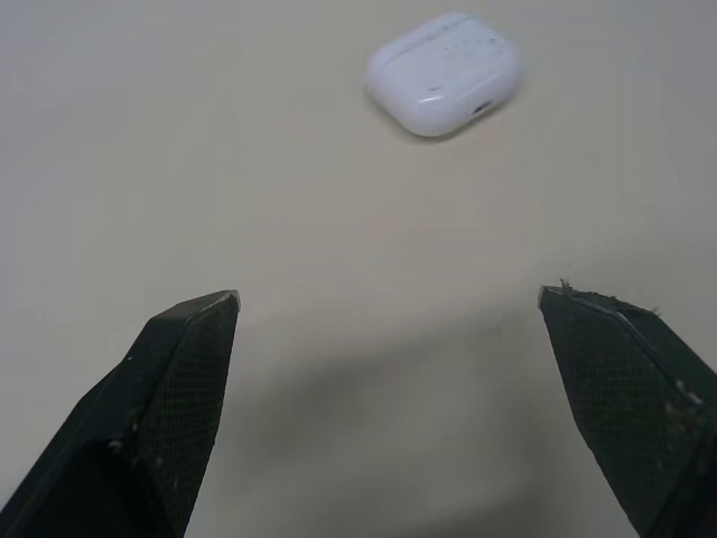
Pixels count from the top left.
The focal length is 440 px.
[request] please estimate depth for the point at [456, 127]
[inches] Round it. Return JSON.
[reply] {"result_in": 6}
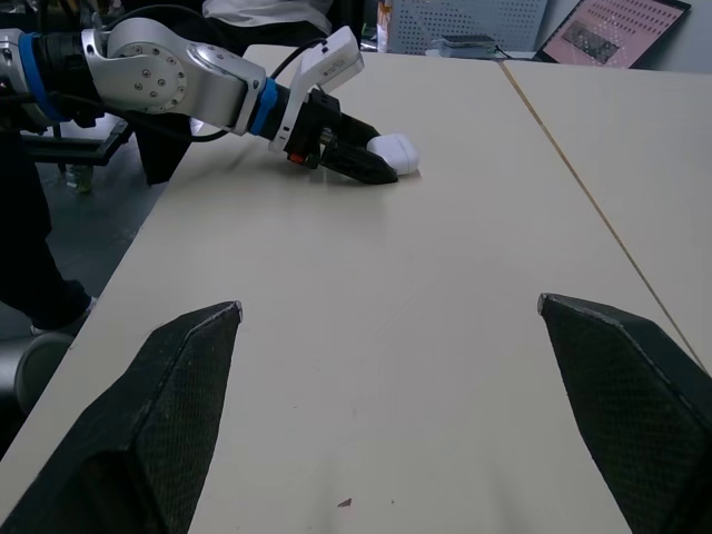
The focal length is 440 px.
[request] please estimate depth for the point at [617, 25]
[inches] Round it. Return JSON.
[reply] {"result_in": 40}
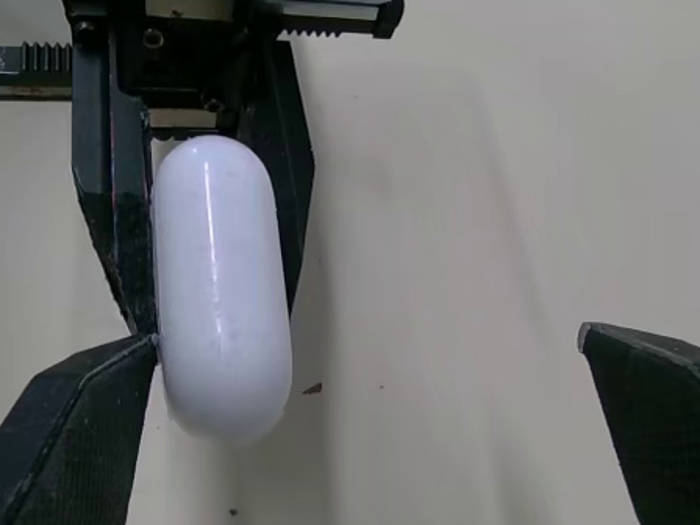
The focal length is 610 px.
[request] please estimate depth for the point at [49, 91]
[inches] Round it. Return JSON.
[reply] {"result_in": 5}
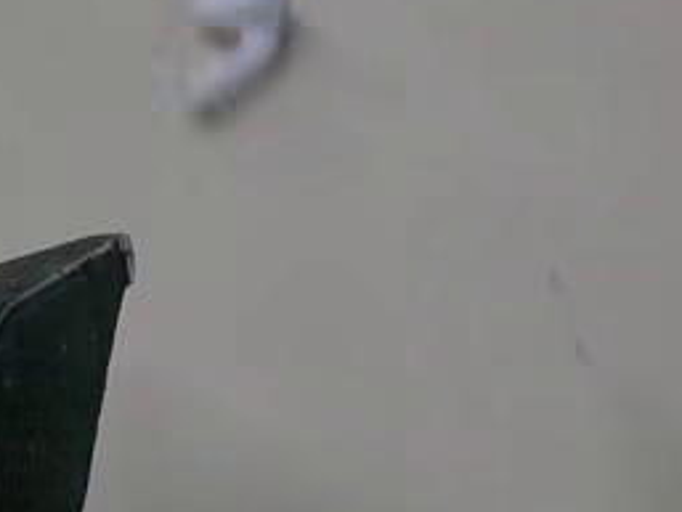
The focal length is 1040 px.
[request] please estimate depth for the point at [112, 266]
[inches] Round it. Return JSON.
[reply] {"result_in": 4}
